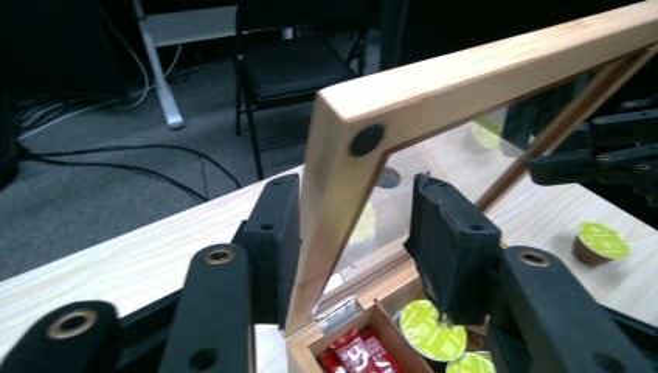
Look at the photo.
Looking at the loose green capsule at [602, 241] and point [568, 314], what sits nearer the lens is point [568, 314].
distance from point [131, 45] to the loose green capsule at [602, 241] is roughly 7 feet
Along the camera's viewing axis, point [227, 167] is 5 feet out.
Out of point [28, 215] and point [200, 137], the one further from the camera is point [200, 137].
